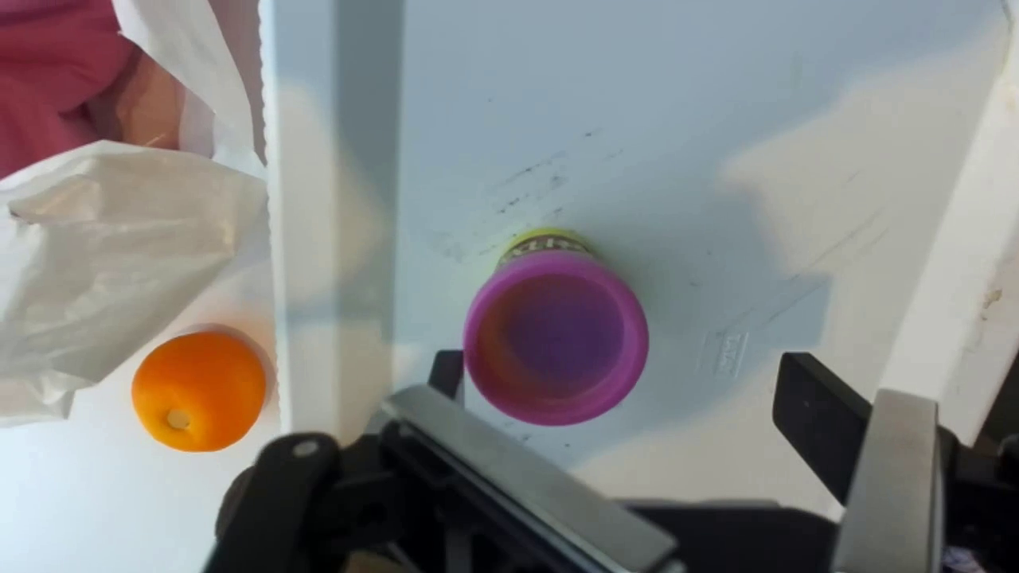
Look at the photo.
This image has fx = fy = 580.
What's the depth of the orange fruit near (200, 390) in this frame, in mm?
352
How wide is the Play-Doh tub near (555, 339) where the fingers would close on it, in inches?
2.0
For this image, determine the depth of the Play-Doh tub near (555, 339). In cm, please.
16.6
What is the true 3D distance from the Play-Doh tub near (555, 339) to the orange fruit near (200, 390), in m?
0.277
